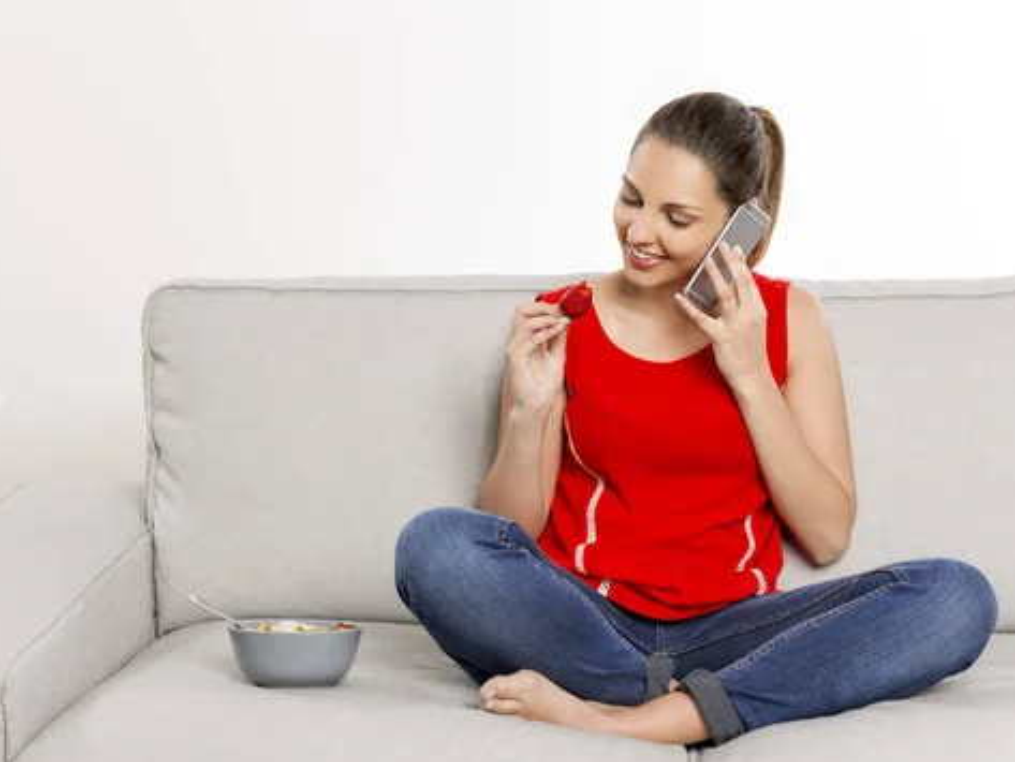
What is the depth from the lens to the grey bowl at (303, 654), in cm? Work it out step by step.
Edge pixels: (228, 635), (362, 635)
Real span across the line of sight ≈ 14.8 cm
Apparent span = 362 − 228 = 134 px
Focal length ≈ 1860 px
Depth = focal length × real span ÷ apparent span = 1860 × 14.8 ÷ 134 = 205.4 cm
